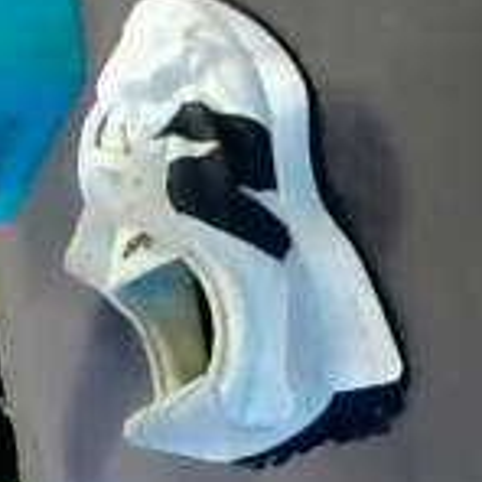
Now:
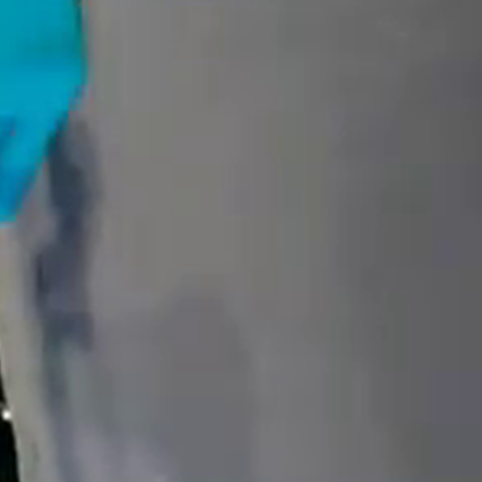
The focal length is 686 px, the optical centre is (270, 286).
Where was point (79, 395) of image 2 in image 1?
[81, 394]
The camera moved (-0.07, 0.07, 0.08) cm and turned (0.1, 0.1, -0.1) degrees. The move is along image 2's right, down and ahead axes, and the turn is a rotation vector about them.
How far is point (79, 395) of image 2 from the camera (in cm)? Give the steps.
Match in image 1: (81, 394)
Lens distortion: too large to triangulate
Estimated depth ≈ 71.5 cm
